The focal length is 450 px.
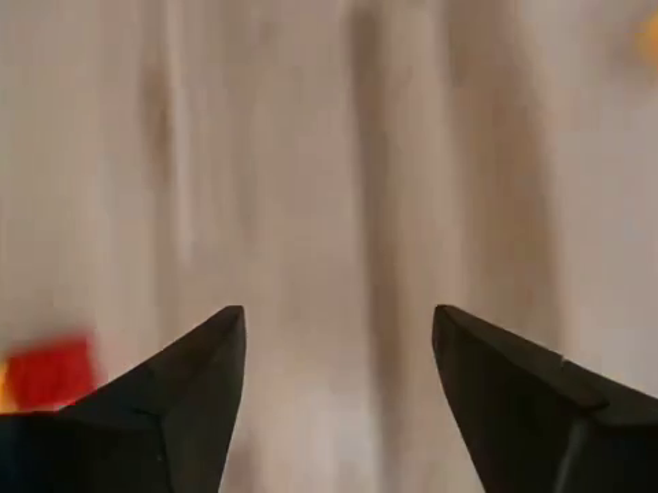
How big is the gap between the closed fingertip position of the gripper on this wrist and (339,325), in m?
0.099

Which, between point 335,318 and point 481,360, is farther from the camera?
point 335,318

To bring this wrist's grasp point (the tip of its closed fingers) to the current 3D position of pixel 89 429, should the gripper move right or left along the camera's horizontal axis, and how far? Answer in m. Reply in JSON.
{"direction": "left", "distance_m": 0.027}

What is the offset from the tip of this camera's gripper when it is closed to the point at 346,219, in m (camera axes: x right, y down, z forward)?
(0.004, -0.031, 0.100)

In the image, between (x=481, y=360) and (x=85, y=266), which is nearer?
(x=481, y=360)

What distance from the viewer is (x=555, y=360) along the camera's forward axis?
7.7 centimetres

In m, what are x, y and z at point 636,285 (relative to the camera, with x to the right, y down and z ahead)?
(0.136, 0.017, 0.204)

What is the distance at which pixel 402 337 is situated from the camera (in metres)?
0.206

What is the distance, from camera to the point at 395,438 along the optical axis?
203mm

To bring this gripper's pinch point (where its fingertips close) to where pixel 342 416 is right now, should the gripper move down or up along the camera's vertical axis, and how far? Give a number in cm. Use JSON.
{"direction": "down", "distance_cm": 6.0}

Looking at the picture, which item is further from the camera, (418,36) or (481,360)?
(418,36)

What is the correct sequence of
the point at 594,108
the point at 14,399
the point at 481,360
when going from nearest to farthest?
1. the point at 481,360
2. the point at 14,399
3. the point at 594,108

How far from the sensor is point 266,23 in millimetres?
215

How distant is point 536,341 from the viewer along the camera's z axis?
0.669 ft

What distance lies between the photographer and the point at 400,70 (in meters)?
0.212

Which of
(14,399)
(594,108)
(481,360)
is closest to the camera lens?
(481,360)

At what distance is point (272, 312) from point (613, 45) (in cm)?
19.9

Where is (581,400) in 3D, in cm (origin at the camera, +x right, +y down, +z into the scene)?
(3.5, 2.1, 6.3)

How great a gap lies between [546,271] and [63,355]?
0.721 feet

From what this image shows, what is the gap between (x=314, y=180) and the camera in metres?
0.211

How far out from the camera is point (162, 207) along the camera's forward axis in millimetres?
212

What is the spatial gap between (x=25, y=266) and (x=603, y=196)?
0.908ft

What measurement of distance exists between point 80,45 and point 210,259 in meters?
0.129

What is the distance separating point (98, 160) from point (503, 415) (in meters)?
0.211

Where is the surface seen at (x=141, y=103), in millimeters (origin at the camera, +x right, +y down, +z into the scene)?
(-93, -71, 215)

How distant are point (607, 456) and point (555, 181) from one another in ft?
0.576

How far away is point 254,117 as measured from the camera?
8.38 inches
